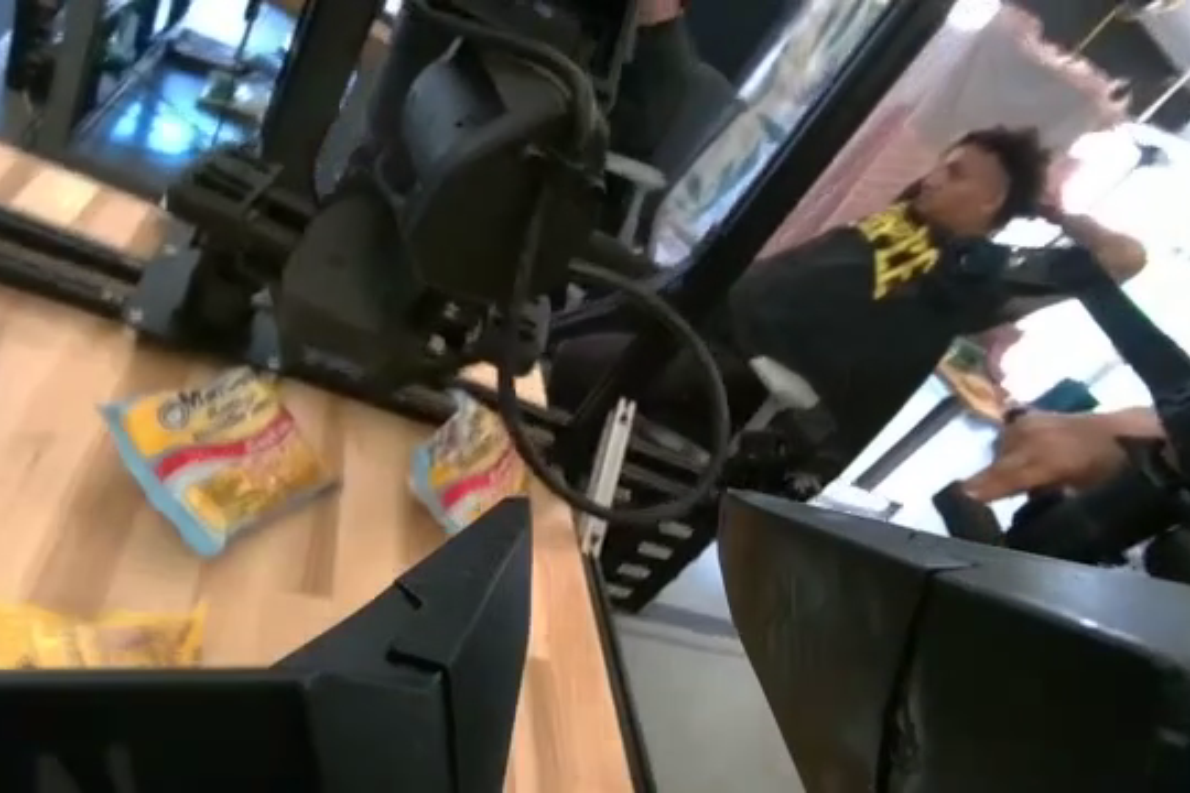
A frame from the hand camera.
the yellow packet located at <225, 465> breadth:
11cm
